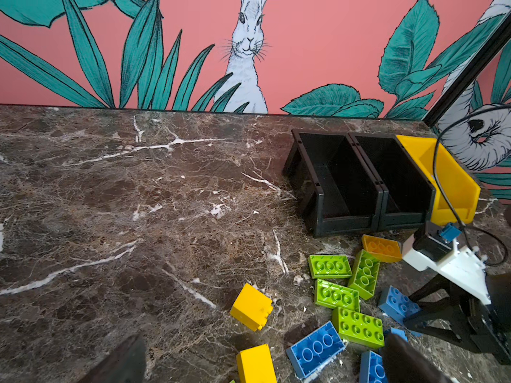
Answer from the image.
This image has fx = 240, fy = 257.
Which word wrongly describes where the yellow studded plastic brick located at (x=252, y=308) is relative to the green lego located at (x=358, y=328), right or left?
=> Right
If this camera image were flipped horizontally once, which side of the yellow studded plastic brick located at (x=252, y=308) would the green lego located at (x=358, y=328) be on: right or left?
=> Left
